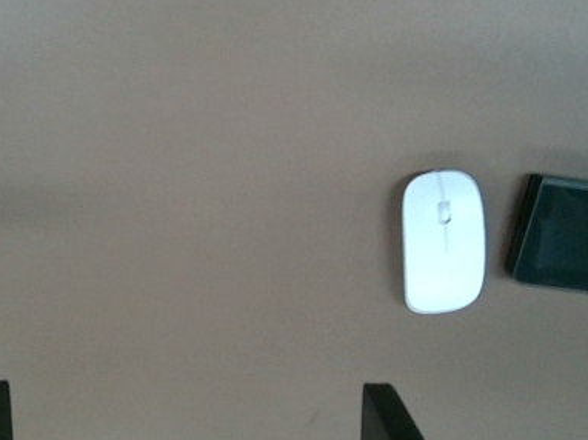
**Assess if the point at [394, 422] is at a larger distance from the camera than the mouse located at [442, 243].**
No

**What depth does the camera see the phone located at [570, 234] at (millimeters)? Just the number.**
467

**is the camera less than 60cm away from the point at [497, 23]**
Yes

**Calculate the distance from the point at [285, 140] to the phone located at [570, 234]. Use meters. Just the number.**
0.223

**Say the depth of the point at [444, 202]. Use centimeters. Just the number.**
43.9

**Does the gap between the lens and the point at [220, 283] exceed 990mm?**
No

